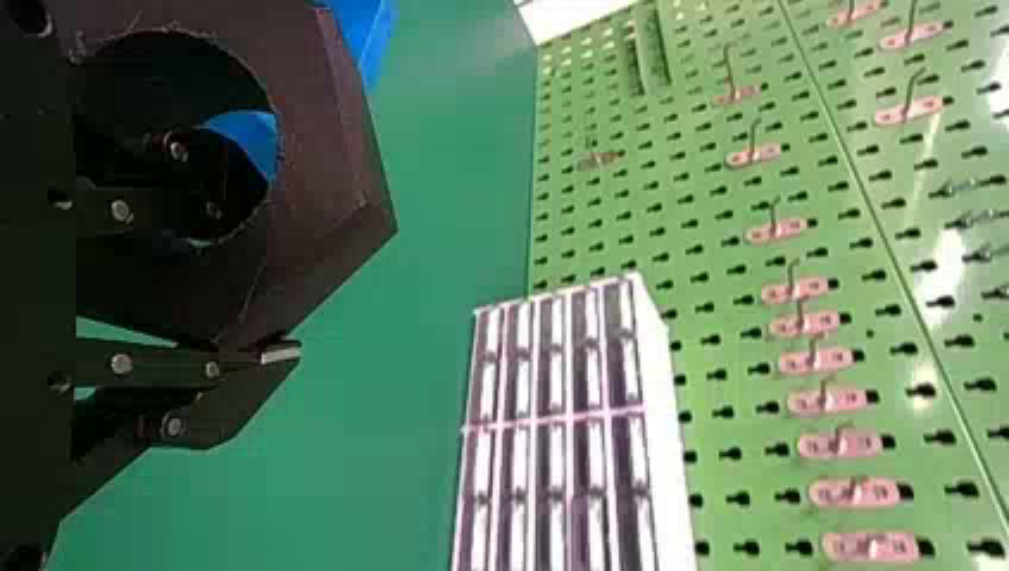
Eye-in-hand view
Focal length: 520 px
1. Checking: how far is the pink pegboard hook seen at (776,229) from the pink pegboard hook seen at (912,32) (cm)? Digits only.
39.6
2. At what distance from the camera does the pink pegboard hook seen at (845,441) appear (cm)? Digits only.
54.7
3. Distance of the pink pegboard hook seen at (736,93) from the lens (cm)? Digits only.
87.4
